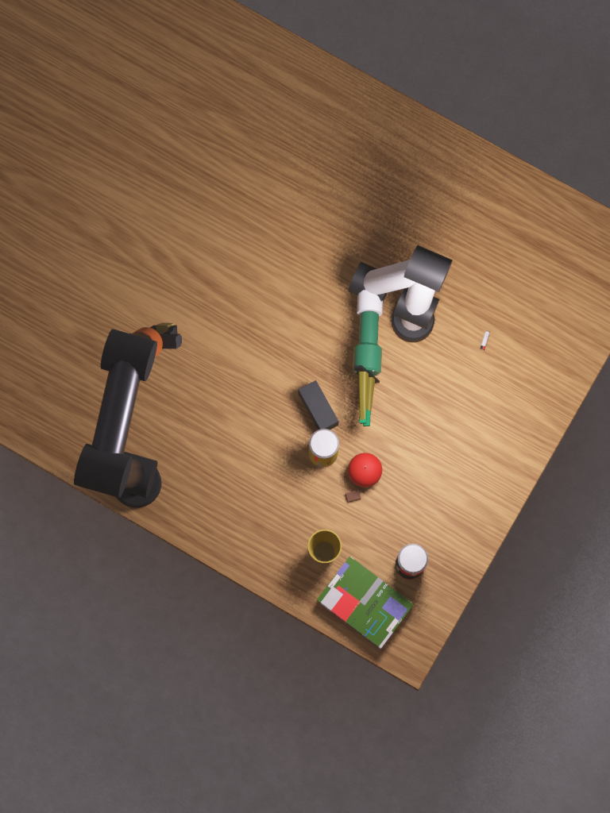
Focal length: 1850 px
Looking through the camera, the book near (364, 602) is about 408 cm away.
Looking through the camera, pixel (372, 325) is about 414 cm away.
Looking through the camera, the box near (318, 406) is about 415 cm away.
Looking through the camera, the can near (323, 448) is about 406 cm away.
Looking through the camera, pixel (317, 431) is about 407 cm away.
